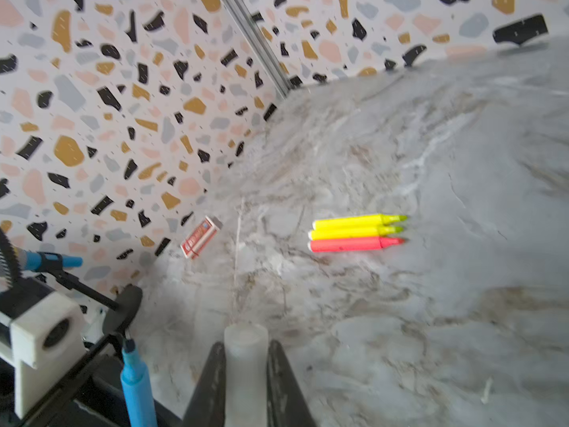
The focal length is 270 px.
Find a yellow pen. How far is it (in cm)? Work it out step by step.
Pixel: (370, 220)
Edge pixels: (313, 225), (406, 217)
Span in the image = sqrt((406 - 313)**2 + (225 - 217)**2) = 93 px
True span ~ 11.8 cm
Distance from the camera = focal length * true span / span in the image = 270 * 11.8 / 93 = 34.3 cm
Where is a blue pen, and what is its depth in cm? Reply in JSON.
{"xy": [134, 378], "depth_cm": 15.6}
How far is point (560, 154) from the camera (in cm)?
26.6
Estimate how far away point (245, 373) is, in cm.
7.7
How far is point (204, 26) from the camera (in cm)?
70.0
